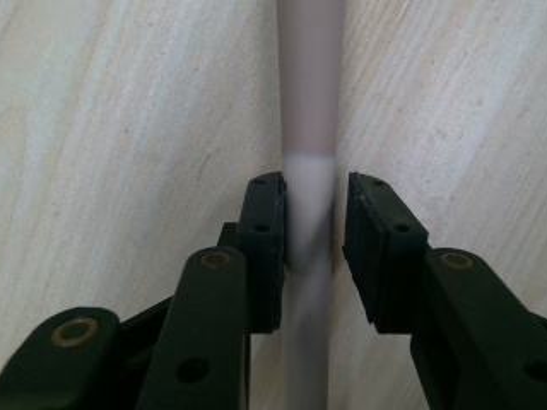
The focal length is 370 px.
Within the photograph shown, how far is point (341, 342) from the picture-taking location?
0.394 feet

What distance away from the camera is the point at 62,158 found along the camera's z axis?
118 millimetres

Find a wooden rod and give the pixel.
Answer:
(310,103)

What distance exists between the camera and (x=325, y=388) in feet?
0.342

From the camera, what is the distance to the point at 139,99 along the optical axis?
0.378ft

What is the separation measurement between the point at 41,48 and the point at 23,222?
0.054 metres

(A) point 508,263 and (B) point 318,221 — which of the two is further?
(A) point 508,263

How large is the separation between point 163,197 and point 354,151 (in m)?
0.061

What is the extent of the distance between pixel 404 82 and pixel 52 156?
0.111 m

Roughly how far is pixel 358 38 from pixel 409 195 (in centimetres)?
5.1

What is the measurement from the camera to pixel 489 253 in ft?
0.380

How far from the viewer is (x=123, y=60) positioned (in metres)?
0.114

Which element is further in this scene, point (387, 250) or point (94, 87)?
point (94, 87)

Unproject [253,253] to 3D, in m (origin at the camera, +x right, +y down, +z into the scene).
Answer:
(-0.004, 0.010, 0.077)

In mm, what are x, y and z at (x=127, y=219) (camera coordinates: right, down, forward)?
(-46, 5, 119)

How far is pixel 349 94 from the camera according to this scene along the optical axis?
0.113 metres

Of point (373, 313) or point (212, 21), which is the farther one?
point (212, 21)

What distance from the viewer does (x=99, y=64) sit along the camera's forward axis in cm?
11.5
